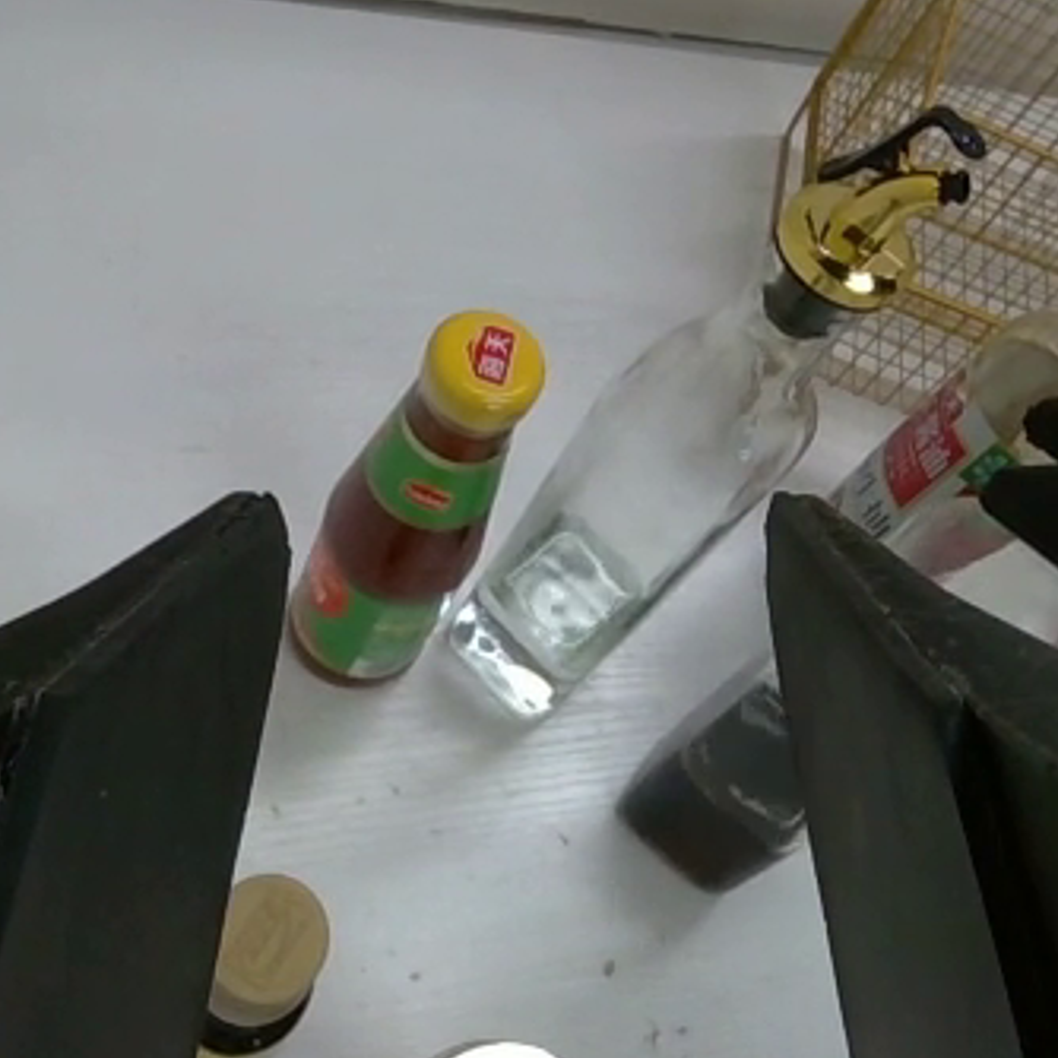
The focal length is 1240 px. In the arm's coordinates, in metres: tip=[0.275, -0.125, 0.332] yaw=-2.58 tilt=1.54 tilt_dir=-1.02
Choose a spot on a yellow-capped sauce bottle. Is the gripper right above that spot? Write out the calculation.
Yellow-capped sauce bottle: at (407, 514)
Where the gripper would land: (300, 893)
Offset right in the image ≈ 0.021 m
Offset up in the image ≈ 0.113 m
Image right, in the arm's axes = (cos(yaw), sin(yaw)) = (cos(-2.58), sin(-2.58)) = (-0.846, -0.533)
Image up, in the arm's axes = (-sin(yaw), cos(yaw)) = (0.533, -0.846)
Move = offset right × image right + offset up × image up = 0.021 × (-0.846, -0.533) + 0.113 × (0.533, -0.846) = (0.042, -0.107) m
Goal = tip + move = (0.275, -0.125) + (0.042, -0.107) = (0.317, -0.232) m
Length of the move = √(0.042² + (-0.107)²) = 0.115 m
Lined up (within 0.02 m)? 0.115 ≥ 0.02, so no
